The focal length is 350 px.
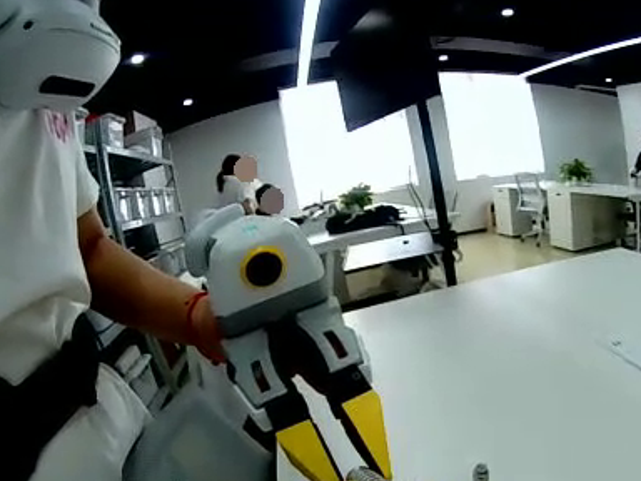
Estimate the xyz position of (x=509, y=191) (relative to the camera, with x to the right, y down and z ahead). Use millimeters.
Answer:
(2460, -761, 4223)

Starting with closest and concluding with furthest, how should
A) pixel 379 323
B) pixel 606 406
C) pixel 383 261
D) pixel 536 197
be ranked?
pixel 606 406 → pixel 379 323 → pixel 383 261 → pixel 536 197

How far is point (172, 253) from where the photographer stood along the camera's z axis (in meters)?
3.109

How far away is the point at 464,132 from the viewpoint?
15.400 feet

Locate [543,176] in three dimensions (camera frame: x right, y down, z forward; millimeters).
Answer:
(3383, -1186, 4721)

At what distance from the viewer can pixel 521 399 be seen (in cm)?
39.5

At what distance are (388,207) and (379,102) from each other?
58.62 inches

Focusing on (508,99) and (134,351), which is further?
(508,99)

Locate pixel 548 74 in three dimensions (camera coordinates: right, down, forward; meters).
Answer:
(3.455, -2.967, 4.470)

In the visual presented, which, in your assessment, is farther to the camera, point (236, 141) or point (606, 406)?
point (236, 141)

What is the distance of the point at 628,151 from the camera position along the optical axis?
13.494ft

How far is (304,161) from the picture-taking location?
4.617m

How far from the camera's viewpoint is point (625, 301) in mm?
576

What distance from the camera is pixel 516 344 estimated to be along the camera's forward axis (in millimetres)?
543

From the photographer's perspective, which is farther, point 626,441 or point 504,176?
point 504,176

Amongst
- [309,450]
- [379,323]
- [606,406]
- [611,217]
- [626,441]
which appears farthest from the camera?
[611,217]

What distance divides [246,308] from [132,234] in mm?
2967

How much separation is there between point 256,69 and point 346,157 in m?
1.668

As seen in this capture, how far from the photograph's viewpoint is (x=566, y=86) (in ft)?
14.934

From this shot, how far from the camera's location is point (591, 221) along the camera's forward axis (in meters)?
3.185

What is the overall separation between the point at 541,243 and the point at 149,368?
4365mm

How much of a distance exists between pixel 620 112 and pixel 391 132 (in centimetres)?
454.6

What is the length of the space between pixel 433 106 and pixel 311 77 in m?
1.723
